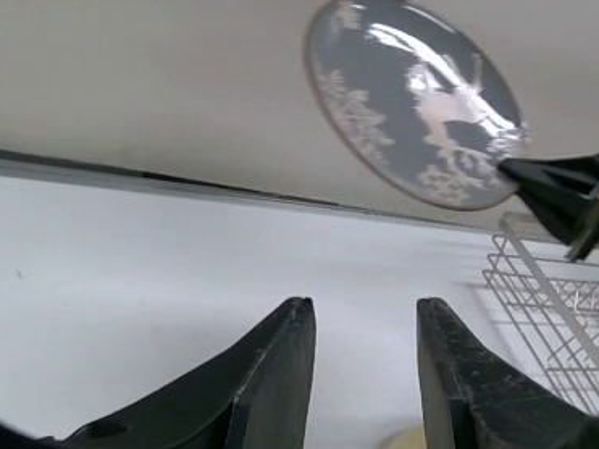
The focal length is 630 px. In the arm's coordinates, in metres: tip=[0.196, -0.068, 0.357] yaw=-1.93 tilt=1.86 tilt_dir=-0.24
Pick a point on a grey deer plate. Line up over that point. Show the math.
Grey deer plate: pixel (406, 88)
Where the gripper would land: below the picture
Gap right in the picture ≈ 0.047 m
Gap up in the picture ≈ 0.354 m
Picture right, in the arm's axes = (cos(yaw), sin(yaw)) = (cos(-1.93), sin(-1.93)) = (-0.352, -0.936)
Picture up, in the arm's axes = (-sin(yaw), cos(yaw)) = (0.936, -0.352)
Move = gap right × picture right + gap up × picture up = 0.047 × (-0.352, -0.936) + 0.354 × (0.936, -0.352) = (0.315, -0.169) m
New position = tip + move = (0.196, -0.068) + (0.315, -0.169) = (0.511, -0.237) m
Distance to move = √(0.315² + (-0.169)²) = 0.357 m
Lined up already (within 0.02 m)? 0.357 ≥ 0.02, so no
